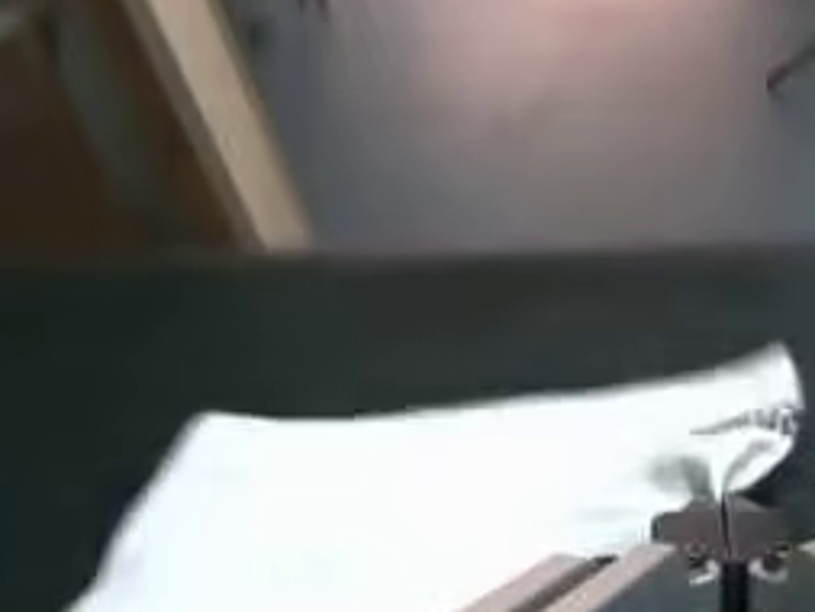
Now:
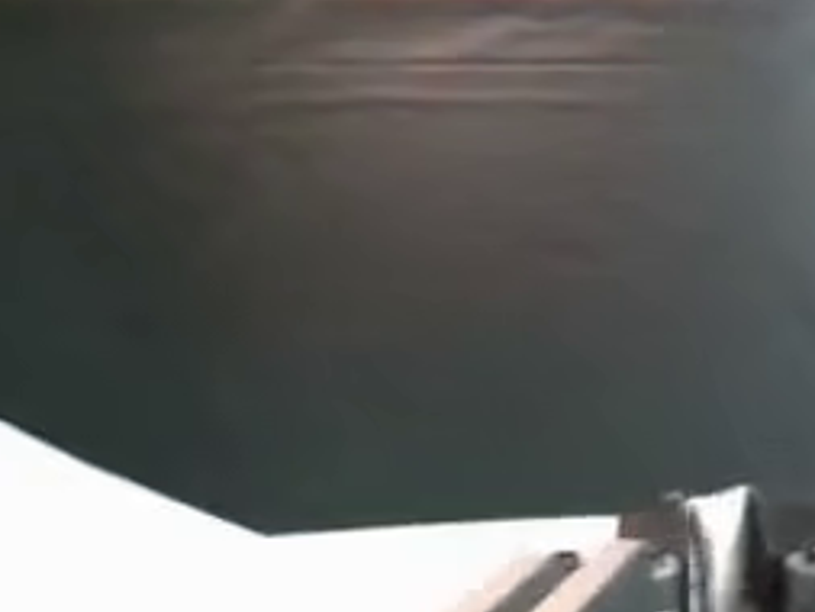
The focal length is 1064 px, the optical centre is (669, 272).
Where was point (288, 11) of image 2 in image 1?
[283, 298]
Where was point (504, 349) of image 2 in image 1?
out of view
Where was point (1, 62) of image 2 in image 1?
out of view
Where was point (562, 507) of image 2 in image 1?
out of view
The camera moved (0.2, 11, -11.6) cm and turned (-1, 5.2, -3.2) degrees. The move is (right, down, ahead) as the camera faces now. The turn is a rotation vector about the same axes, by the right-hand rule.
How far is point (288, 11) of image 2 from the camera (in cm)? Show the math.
Match in image 1: (283, 298)
Lens distortion: small
With the camera's turn undone = (283, 298) rotated by (1, -5.2, 3.2) degrees = (169, 255)
Disparity in y = 255 - 11 = 244 px
Pixels from centre = 255 - 272 = -17 px
Depth = (focal length * move down - pixels from centre * move ahead) / disparity = (1064 * 11 - (-17) * (-11.6)) / 244 = (11704 - 197.2) / 244 = 11506.8 / 244 = 47.2 cm
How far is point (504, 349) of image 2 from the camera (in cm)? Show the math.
Match in image 1: out of view, so can't triangulate
Estimated depth: about 28.3 cm
